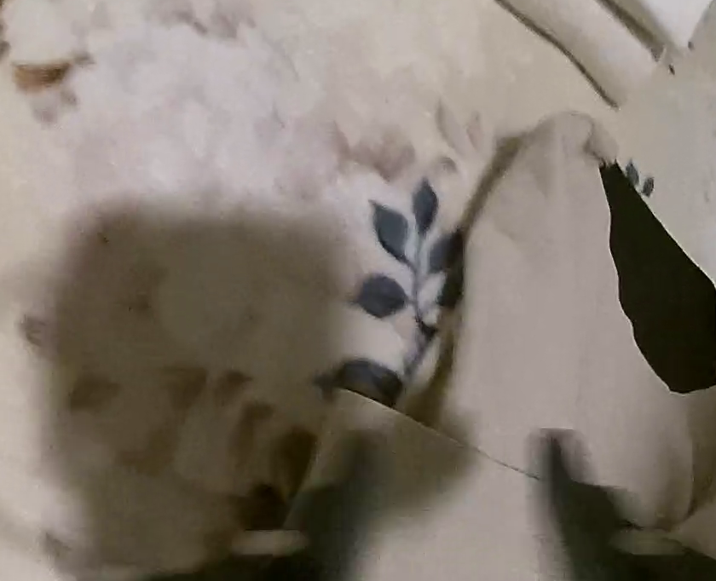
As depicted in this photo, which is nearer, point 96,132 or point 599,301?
point 96,132

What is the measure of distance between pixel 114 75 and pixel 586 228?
24.3cm

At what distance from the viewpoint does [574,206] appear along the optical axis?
0.862ft

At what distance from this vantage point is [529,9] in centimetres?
27.2

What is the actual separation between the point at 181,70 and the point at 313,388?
0.135 m

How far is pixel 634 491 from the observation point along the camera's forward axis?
0.818ft

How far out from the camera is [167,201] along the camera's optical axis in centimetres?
17.8

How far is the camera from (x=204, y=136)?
0.616ft

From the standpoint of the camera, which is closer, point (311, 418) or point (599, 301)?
point (311, 418)

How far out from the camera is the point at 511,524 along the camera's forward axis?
198 mm

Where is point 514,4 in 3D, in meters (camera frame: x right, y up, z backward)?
(0.087, 0.175, -0.272)

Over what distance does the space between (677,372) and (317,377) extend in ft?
0.780

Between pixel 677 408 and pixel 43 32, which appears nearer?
pixel 43 32

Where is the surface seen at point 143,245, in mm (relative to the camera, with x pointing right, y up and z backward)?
(-76, 16, -173)

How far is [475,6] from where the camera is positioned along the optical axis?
0.263 meters

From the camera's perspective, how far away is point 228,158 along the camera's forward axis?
191 mm

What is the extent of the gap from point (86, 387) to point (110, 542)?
0.053 meters

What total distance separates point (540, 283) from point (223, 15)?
19.3cm

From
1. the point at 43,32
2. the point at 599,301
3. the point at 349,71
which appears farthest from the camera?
the point at 599,301

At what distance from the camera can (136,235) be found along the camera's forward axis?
0.172 m

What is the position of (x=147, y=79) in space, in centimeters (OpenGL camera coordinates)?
(-8.4, 8.0, -18.0)

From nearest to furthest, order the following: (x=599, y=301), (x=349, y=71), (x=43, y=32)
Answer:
(x=43, y=32) → (x=349, y=71) → (x=599, y=301)

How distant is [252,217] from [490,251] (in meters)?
0.106
